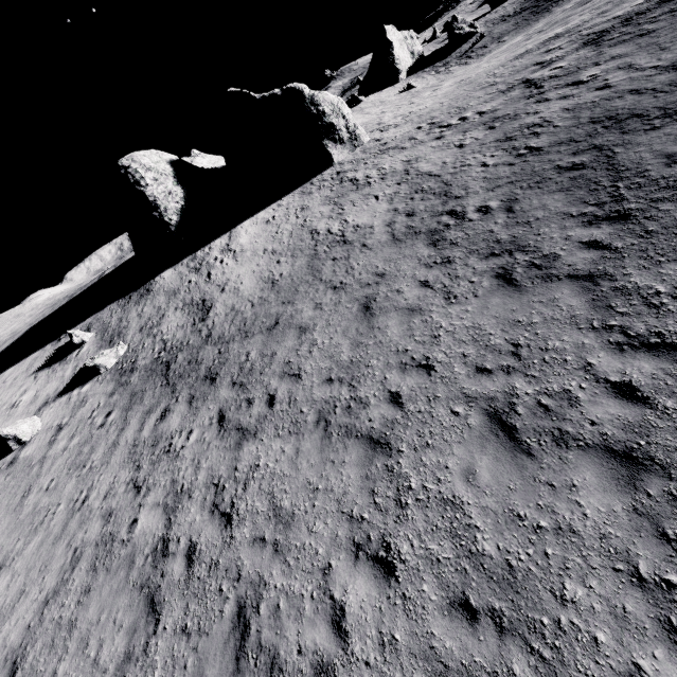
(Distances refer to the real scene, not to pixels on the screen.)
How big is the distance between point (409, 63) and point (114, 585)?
236 ft

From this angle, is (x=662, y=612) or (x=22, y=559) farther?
(x=22, y=559)

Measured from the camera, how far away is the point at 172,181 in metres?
23.5

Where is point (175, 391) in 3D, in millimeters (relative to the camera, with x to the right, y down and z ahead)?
(-6454, 2091, 13392)

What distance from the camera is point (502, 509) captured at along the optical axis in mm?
5212

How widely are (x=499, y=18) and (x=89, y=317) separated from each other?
70.1 m

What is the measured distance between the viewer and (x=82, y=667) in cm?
692

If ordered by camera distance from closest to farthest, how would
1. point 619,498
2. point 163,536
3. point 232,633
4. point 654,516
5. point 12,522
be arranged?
point 654,516, point 619,498, point 232,633, point 163,536, point 12,522

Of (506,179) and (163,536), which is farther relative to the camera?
(506,179)

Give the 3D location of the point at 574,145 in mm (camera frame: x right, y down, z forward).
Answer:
(7811, -6379, 11233)

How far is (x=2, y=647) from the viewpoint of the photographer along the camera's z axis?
8265 mm

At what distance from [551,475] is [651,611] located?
171 cm

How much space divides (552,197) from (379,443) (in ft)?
28.8

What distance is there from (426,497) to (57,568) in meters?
10.6

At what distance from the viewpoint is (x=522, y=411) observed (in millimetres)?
6098

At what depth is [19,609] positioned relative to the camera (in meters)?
8.90

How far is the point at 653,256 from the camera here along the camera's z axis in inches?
270

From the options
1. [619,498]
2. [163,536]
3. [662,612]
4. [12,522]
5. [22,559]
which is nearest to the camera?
[662,612]

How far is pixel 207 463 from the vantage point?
9.57 metres

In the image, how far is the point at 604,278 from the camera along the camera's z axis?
7.11 meters

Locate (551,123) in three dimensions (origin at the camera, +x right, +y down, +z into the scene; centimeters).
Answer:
(827, -836, 1320)

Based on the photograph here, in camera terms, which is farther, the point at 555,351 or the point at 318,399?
the point at 318,399

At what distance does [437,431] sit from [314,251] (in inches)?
461
